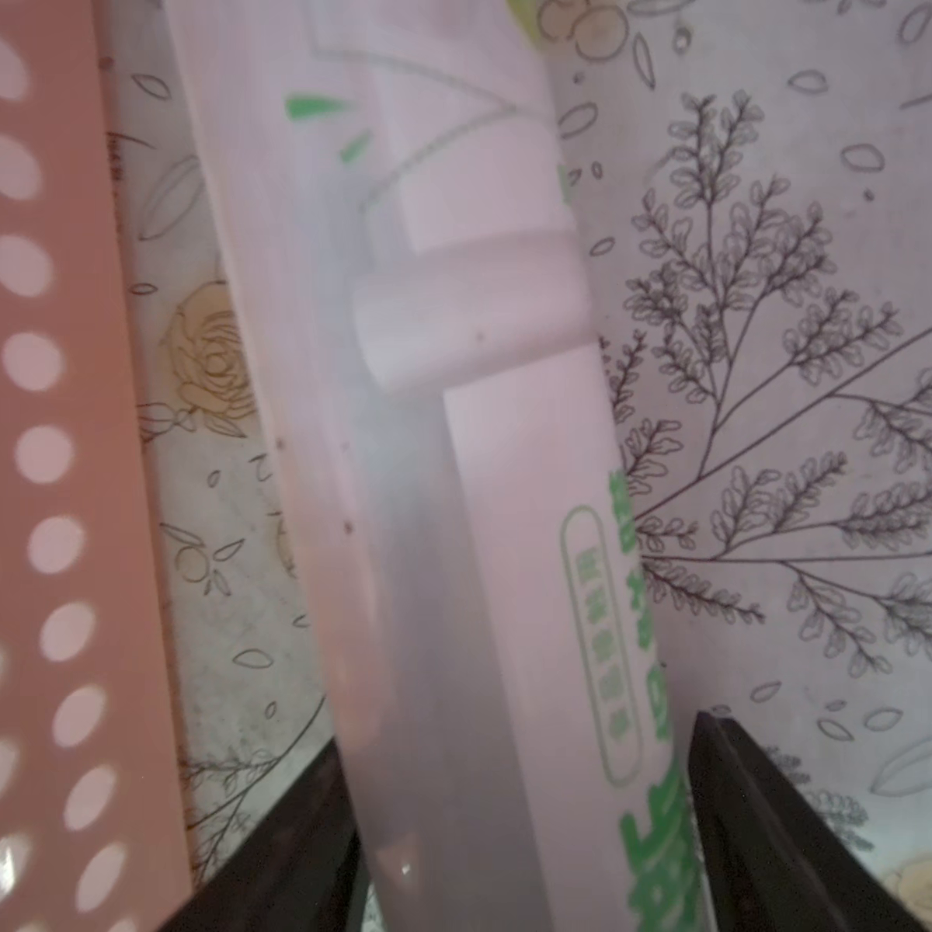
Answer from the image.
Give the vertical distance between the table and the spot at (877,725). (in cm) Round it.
~0 cm.
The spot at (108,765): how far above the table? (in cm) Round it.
~2 cm.
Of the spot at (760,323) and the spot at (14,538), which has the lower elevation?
The spot at (760,323).
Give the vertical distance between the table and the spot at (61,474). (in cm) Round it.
~2 cm.
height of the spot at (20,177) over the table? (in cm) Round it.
~2 cm.
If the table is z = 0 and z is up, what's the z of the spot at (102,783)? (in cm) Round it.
~2 cm.
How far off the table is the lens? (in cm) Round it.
~10 cm.
